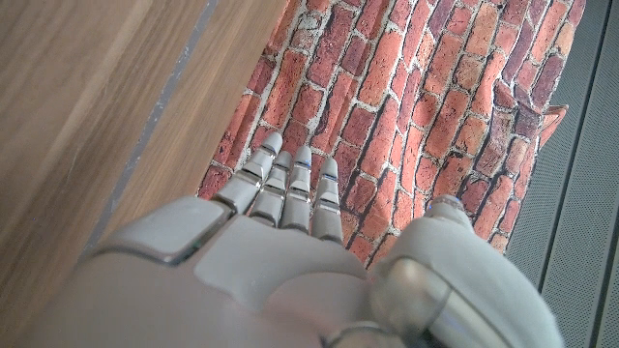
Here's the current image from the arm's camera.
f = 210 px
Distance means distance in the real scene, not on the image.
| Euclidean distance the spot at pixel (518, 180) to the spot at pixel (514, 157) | 7.4 centimeters |
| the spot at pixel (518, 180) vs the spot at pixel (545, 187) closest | The spot at pixel (518, 180) |
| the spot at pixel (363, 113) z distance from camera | 52.8 centimeters |
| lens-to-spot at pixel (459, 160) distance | 60.1 centimeters |
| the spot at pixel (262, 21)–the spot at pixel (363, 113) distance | 28.6 centimeters |
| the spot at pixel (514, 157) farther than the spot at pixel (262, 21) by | 13.6 centimeters |
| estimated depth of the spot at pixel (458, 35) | 63.1 centimeters |
